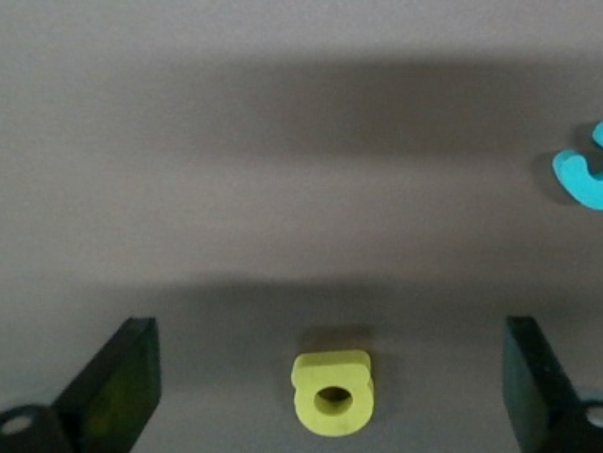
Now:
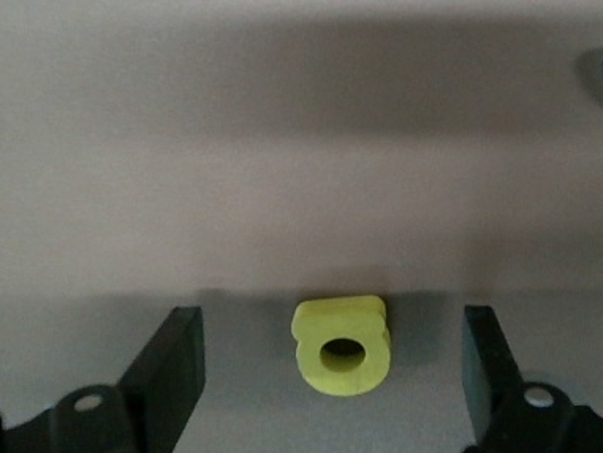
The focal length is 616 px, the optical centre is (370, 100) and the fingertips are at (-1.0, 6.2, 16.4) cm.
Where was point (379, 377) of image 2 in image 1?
[363, 420]
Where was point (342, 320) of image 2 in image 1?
[334, 371]
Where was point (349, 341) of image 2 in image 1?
[339, 389]
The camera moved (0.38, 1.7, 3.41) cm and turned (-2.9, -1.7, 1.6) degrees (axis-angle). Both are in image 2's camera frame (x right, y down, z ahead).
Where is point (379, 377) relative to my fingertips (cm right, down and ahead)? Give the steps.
Same point in image 1: (363, 420)
Lens distortion: small
Without the rotation = (363, 420) rotated by (2.9, 1.7, -1.6) degrees = (390, 381)
Parallax in x = 390 − 379 = 11 px
Pixels from centre = 390 − 370 = 20 px
Depth = (focal length × move right − pixels from centre × move ahead) / parallax = (616 × 0.38 − 20 × 3.41) / 11 = (234.08 − 68.2) / 11 = 165.88 / 11 = 15.1 cm
Right of the camera = (x − centre x) × depth / focal length = (379 − 370) × 15.1 / 616 = 0.2 cm
Down from the camera = (y − centre y) × depth / focal length = (377 − 100) × 15.1 / 616 = 6.8 cm
Offset = (right, down, depth) − fingertips = (0.2, 6.8, 15.1) − (-1.0, 6.2, 16.4) = (1.2, 0.6, -1.3) cm
If I closed now, would that point be between the fingertips? yes
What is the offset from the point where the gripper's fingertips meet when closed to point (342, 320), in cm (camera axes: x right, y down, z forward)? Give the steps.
Same point in image 1: (334, 371)
Lens distortion: small
Without the rotation = (334, 371) rotated by (2.9, 1.7, -1.6) degrees = (360, 335)
Parallax in x = 360 − 342 = 18 px
Pixels from centre = 360 − 370 = -10 px
Depth = (focal length × move right − pixels from centre × move ahead) / parallax = (616 × 0.38 − (-10) × 3.41) / 18 = (234.08 − (-34.1)) / 18 = 268.18 / 18 = 14.9 cm
Right of the camera = (x − centre x) × depth / focal length = (342 − 370) × 14.9 / 616 = -0.7 cm
Down from the camera = (y − centre y) × depth / focal length = (320 − 100) × 14.9 / 616 = 5.3 cm
Offset = (right, down, depth) − fingertips = (-0.7, 5.3, 14.9) − (-1.0, 6.2, 16.4) = (0.3, -0.9, -1.5) cm
If I closed now, would that point be between the fingertips? yes
